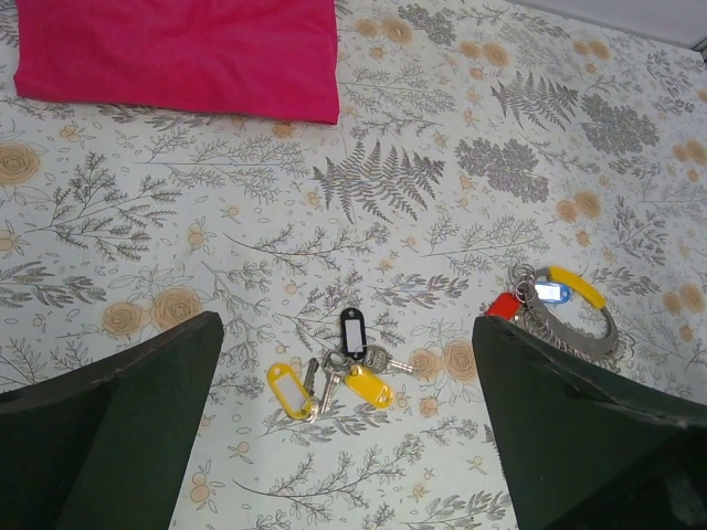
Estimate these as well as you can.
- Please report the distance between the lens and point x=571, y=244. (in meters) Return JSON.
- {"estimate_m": 0.510}
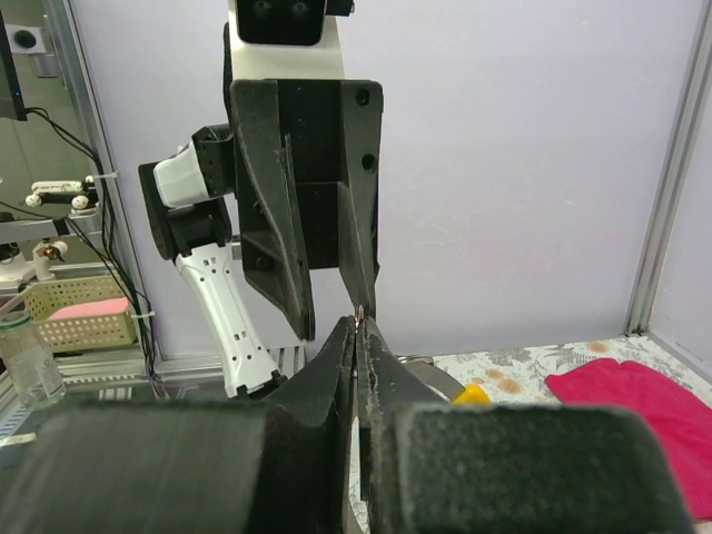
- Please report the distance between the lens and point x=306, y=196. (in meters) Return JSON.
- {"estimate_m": 0.229}
